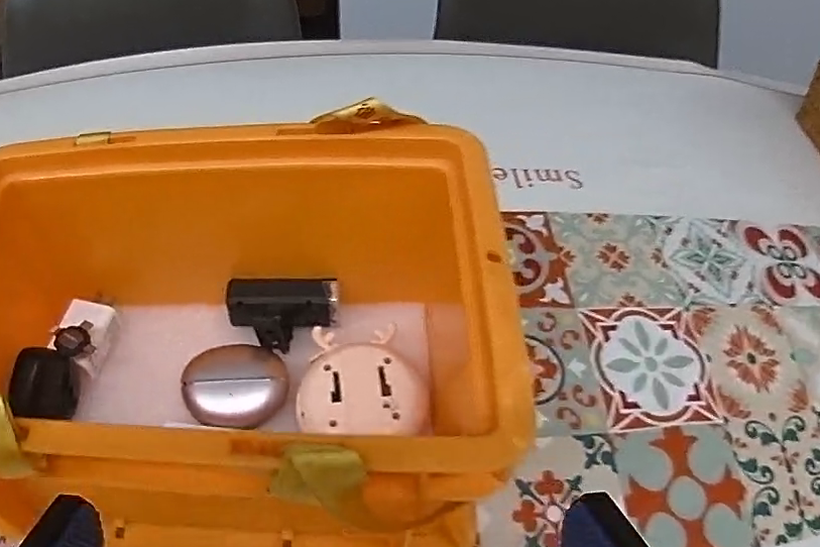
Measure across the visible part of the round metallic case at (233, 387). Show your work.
Physical size: about 6.2 cm
Opposite edges: (182, 387), (288, 387)
Size in pixels = 288 - 182 = 106 px
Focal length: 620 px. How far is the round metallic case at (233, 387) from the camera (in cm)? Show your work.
Distance = focal length * physical size / size in pixels = 620 * 6.2 / 106 = 36.3 cm
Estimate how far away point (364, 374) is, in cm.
34.0
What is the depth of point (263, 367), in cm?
35.7
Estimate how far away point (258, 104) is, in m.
0.591
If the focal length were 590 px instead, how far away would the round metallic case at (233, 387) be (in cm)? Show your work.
Distance = focal length * physical size / size in pixels = 590 * 6.2 / 106 = 34.5 cm
